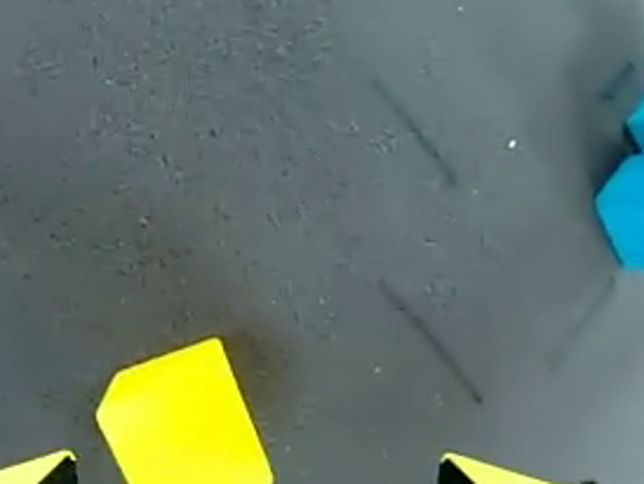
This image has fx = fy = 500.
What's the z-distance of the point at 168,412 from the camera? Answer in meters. Looks like 0.092 meters.
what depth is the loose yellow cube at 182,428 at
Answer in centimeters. The camera is 9.2 centimeters from the loose yellow cube at 182,428.
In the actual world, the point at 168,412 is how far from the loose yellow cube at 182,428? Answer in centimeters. My estimate is 0.4 centimeters.
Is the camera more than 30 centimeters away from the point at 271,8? no
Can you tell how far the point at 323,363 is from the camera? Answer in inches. Its depth is about 5.1 inches.
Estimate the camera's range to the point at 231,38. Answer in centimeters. Looks like 12.2 centimeters.
